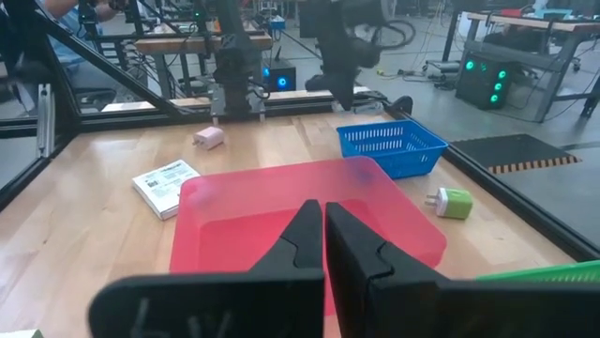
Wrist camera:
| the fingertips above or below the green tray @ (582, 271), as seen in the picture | above |
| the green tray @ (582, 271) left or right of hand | right |
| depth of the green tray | 281 mm |
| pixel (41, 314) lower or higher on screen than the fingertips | lower |
